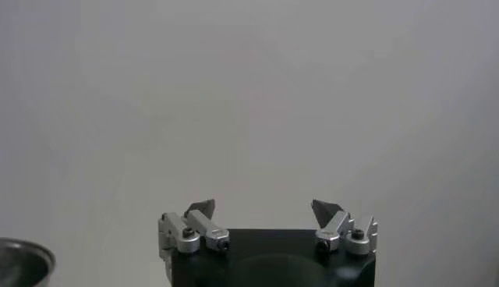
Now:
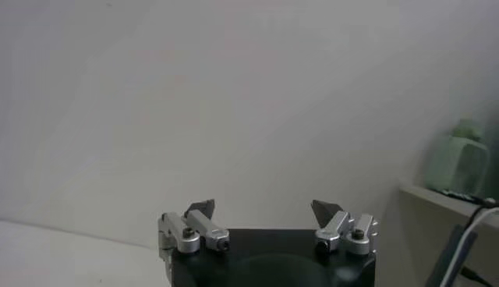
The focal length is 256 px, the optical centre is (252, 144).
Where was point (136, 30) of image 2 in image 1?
[200, 138]
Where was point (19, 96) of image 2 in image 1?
[112, 210]
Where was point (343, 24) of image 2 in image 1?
[402, 93]
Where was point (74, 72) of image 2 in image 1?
[152, 183]
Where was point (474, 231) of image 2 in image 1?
out of view
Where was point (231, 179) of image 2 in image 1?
hidden
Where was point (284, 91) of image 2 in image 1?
[350, 173]
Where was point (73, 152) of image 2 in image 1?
[155, 257]
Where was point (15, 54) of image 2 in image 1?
[109, 176]
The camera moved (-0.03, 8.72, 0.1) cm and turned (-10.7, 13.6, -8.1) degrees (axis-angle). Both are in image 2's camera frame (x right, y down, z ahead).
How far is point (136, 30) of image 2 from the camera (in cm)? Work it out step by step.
Same point in image 1: (200, 138)
Lens distortion: small
Without the rotation = (200, 138) rotated by (10.7, -13.6, 8.1) degrees = (135, 74)
Shift in y = 74 − 30 = 44 px
Pixels from centre = 74 − 144 = -70 px
Depth = (focal length × move down − pixels from centre × move ahead) ÷ shift = (256 × 8.72 − (-70) × 0.1) ÷ 44 = (2232.32 − (-7)) ÷ 44 = 2239.32 ÷ 44 = 50.9 cm
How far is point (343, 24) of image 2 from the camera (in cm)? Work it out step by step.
Same point in image 1: (402, 93)
Lens distortion: small
Without the rotation = (402, 93) rotated by (10.7, -13.6, 8.1) degrees = (342, 66)
Shift in y = 66 − 24 = 42 px
Pixels from centre = 66 − 144 = -78 px
Depth = (focal length × move down − pixels from centre × move ahead) ÷ shift = (256 × 8.72 − (-78) × 0.1) ÷ 42 = (2232.32 − (-7.8)) ÷ 42 = 2240.12 ÷ 42 = 53.3 cm
